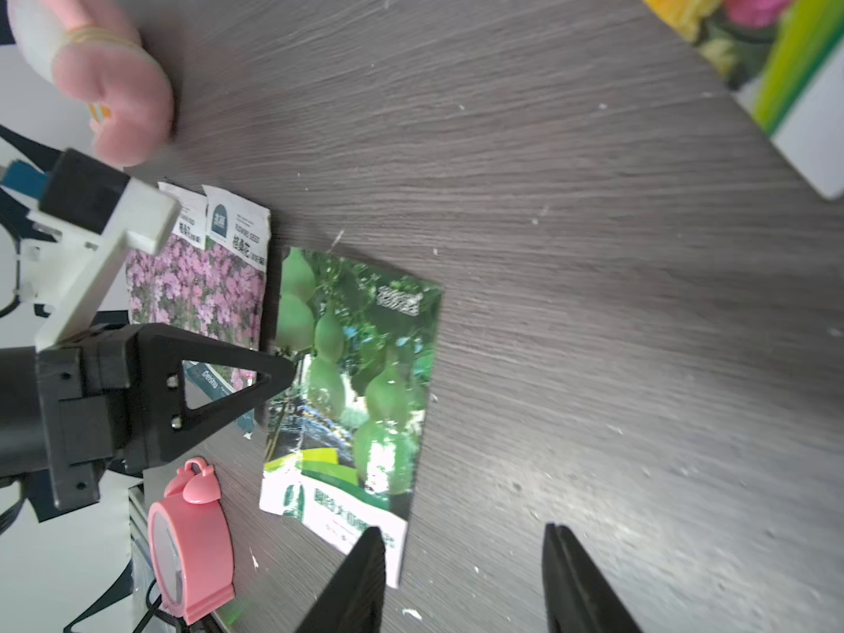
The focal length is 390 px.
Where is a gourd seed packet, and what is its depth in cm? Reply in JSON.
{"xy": [355, 314], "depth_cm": 23.1}
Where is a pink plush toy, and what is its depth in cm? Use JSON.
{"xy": [78, 40], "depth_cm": 30.9}
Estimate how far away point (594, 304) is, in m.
0.149
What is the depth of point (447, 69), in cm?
18.0
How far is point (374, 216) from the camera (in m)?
0.218
